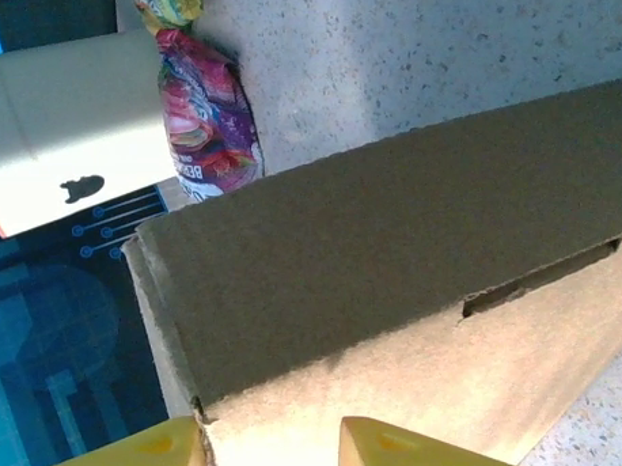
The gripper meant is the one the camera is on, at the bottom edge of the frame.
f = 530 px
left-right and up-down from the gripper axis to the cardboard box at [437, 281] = Right: 3 centimetres, up: 3 centimetres
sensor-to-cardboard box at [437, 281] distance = 9 centimetres
